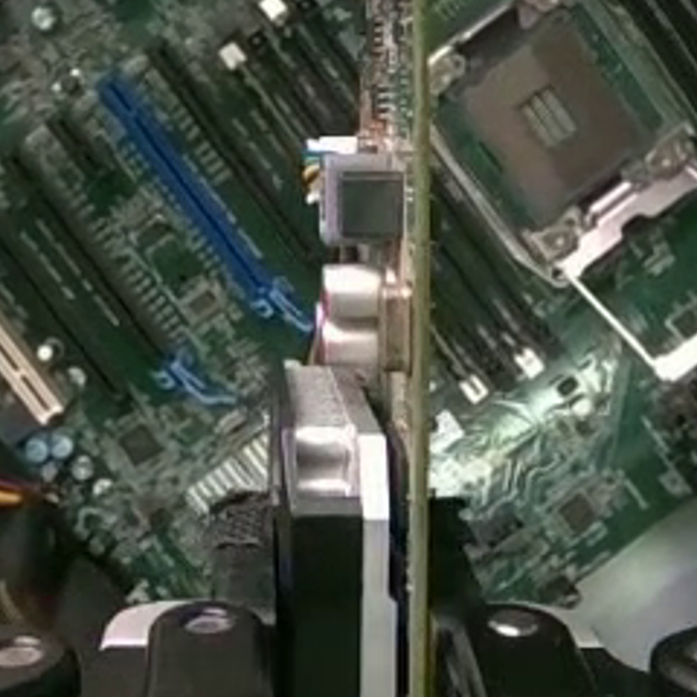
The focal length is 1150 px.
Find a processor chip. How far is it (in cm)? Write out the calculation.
Pixel: (541, 103)
Endpoints: (495, 35), (597, 193)
Size in pixels = √((597 − 495)² + (193 − 35)²) = 188 px
Real size ≈ 6.6 cm
Depth = focal length × real size ÷ size in pixels = 1150 × 6.6 ÷ 188 = 40.4 cm
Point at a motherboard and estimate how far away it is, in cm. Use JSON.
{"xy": [71, 213], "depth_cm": 39.3}
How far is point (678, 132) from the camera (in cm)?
40.1
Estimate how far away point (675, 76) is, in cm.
40.2
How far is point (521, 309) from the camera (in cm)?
40.1
